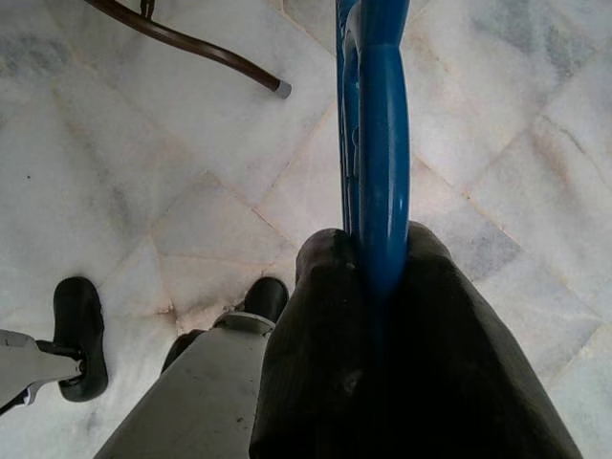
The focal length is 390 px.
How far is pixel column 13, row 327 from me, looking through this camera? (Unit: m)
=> It's about 0.626 m away.
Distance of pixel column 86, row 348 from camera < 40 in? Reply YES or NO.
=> YES
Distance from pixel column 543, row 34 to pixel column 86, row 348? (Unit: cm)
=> That's roughly 91.6 cm.
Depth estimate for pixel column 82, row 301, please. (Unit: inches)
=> Maybe 23.9 in.
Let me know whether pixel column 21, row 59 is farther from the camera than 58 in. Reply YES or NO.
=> NO
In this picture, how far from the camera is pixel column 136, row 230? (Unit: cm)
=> Pixel column 136, row 230 sits about 63.6 cm away.
